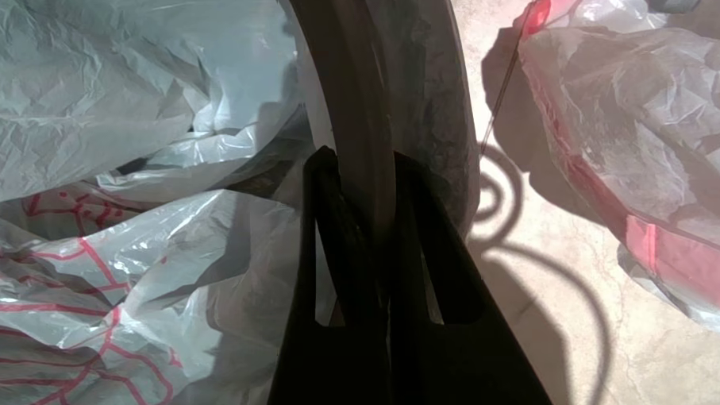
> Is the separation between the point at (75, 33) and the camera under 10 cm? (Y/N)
N
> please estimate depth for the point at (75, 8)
~22.2 cm
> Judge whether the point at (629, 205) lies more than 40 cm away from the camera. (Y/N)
N
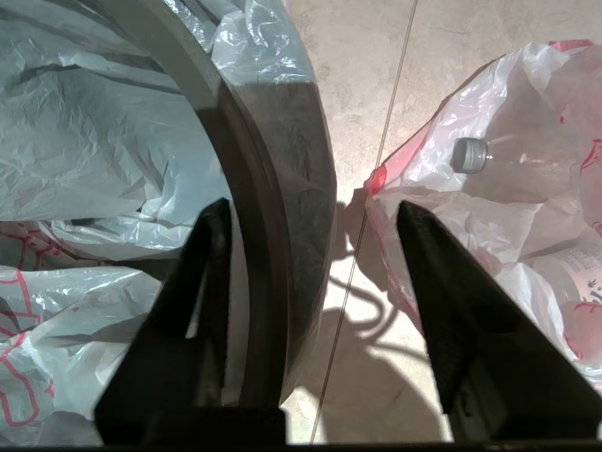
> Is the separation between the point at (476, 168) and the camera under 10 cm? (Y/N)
N
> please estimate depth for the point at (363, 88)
~35.7 cm
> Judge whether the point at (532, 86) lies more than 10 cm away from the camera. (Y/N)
Y
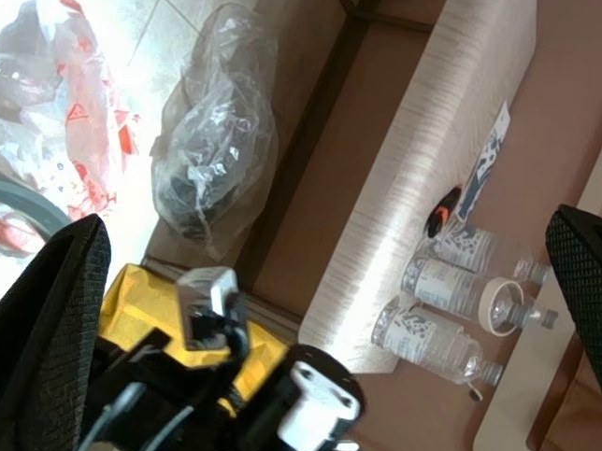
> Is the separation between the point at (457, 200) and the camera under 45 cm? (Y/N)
N
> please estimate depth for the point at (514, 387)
~100.1 cm
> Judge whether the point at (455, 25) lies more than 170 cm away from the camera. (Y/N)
N
